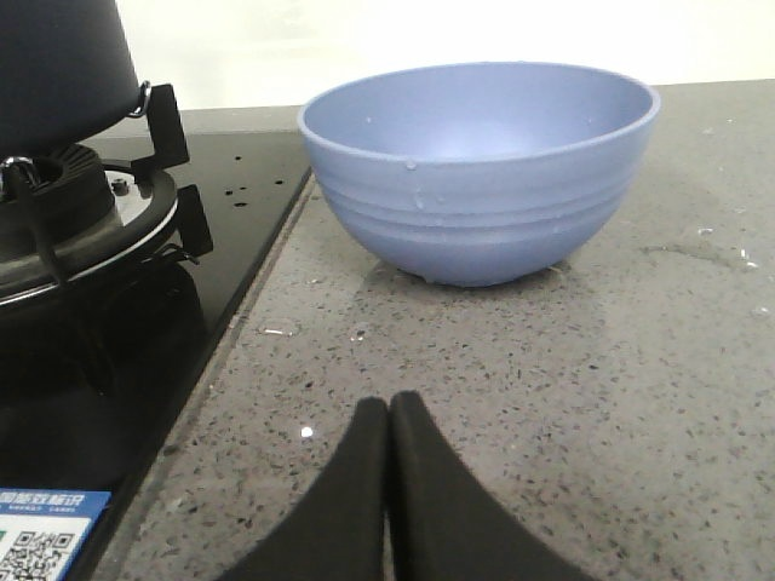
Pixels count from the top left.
| camera-to-blue bowl distance | 7.5 in |
| width of the blue bowl in scene | 4.7 in |
| Euclidean the blue bowl at (484, 170)–the counter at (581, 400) | 3.2 in |
